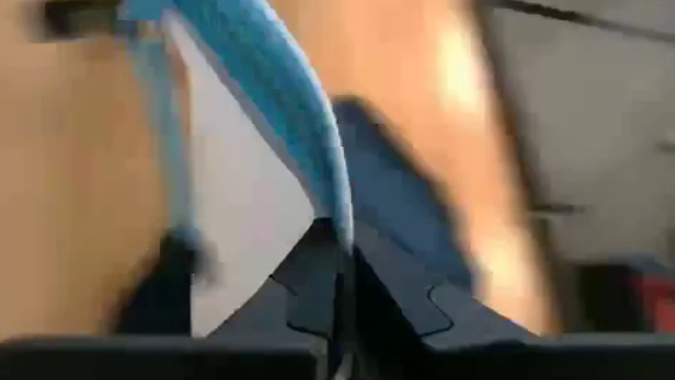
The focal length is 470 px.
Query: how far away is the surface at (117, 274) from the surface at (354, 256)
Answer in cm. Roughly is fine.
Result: Around 39 centimetres.
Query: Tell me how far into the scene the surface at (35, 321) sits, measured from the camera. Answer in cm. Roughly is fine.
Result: Around 38 centimetres.
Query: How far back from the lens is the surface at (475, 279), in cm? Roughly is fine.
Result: Around 57 centimetres.
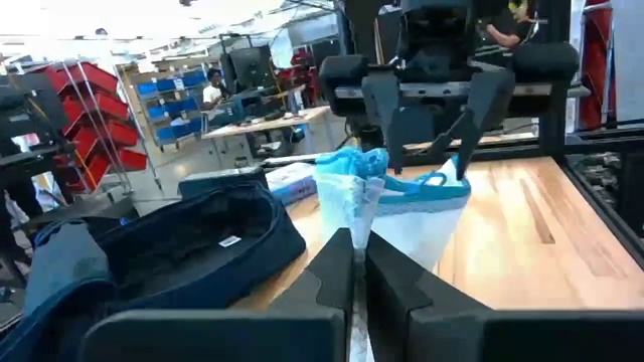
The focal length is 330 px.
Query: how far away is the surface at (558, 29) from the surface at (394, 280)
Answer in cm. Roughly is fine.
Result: Around 71 centimetres.
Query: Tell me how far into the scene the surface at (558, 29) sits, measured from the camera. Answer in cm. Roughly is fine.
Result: Around 58 centimetres.
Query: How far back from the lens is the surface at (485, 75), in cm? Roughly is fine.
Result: Around 24 centimetres.
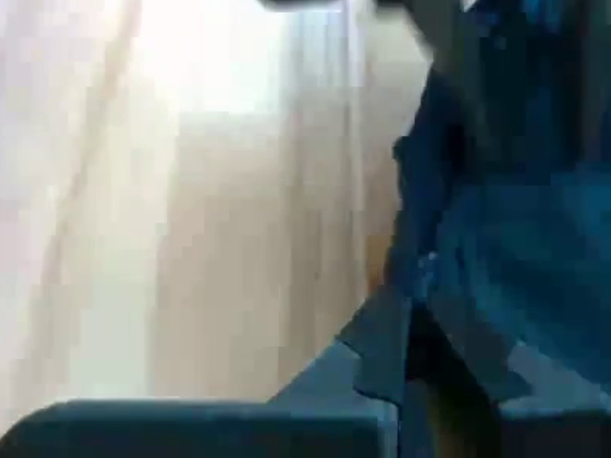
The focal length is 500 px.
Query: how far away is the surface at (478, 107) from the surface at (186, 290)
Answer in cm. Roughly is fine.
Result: Around 15 centimetres.
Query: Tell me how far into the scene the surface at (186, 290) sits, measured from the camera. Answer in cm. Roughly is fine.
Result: Around 24 centimetres.
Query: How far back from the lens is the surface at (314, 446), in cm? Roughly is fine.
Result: Around 4 centimetres.
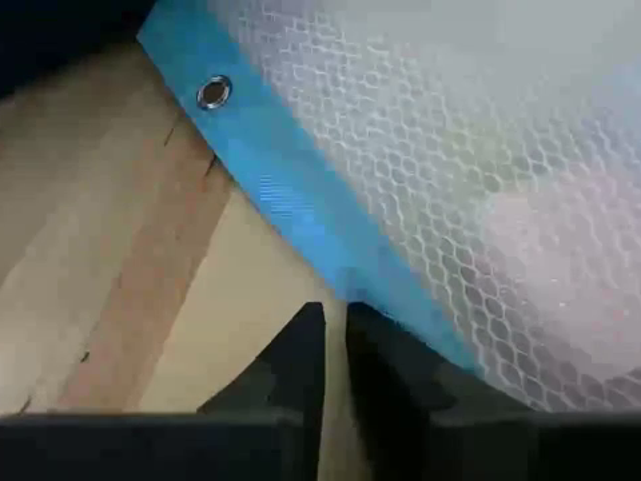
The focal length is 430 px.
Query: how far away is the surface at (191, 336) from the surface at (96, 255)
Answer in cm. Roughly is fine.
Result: Around 4 centimetres.
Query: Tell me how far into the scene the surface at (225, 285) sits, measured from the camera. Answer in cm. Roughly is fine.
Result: Around 12 centimetres.
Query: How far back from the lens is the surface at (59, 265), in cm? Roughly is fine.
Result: Around 12 centimetres.
